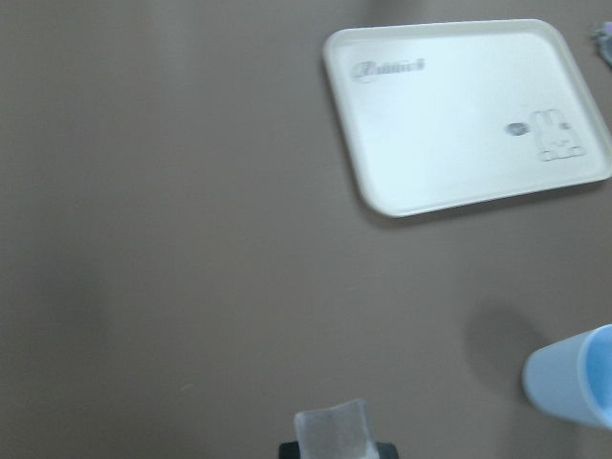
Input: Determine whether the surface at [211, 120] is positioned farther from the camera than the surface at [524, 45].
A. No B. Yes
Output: A. No
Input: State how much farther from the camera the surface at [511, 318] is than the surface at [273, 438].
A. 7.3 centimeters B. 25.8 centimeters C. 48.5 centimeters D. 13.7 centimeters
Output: A. 7.3 centimeters
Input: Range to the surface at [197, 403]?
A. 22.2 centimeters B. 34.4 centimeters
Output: B. 34.4 centimeters
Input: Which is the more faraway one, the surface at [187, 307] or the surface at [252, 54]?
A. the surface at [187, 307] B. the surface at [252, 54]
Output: B. the surface at [252, 54]
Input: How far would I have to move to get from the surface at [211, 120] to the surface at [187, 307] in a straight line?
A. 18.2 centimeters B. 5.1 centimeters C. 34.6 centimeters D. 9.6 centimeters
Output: A. 18.2 centimeters
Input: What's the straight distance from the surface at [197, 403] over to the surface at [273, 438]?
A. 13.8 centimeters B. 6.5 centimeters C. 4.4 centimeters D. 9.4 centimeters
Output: B. 6.5 centimeters
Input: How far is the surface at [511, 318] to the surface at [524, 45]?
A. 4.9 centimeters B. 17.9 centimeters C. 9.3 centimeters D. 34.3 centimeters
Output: D. 34.3 centimeters
